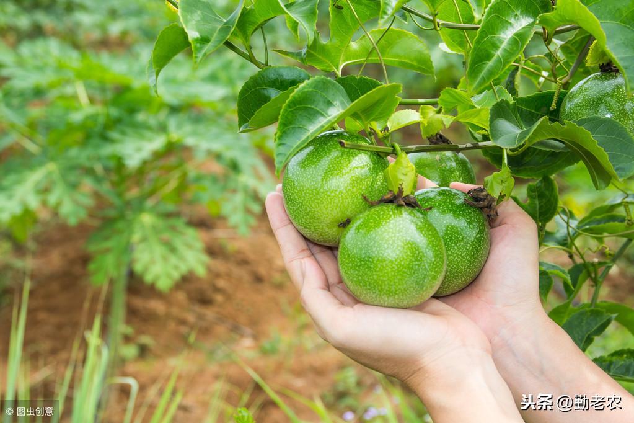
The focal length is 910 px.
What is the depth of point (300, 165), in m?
0.53
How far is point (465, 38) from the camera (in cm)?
51.7
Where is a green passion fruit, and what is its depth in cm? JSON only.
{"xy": [331, 185], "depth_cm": 51.4}
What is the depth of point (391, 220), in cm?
50.4
